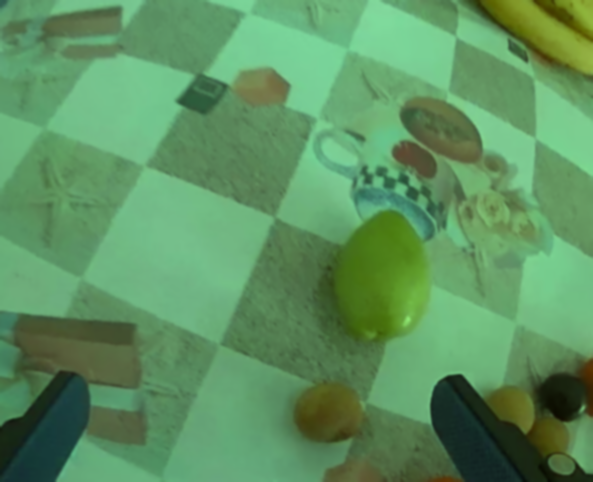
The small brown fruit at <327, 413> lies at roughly 14cm from the camera.
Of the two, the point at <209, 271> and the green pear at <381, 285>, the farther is the point at <209, 271>.
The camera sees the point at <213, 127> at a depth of 20cm.
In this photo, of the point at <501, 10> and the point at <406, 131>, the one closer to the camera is the point at <406, 131>.
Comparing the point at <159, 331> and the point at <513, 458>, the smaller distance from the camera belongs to the point at <513, 458>.
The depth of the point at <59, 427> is 8cm.
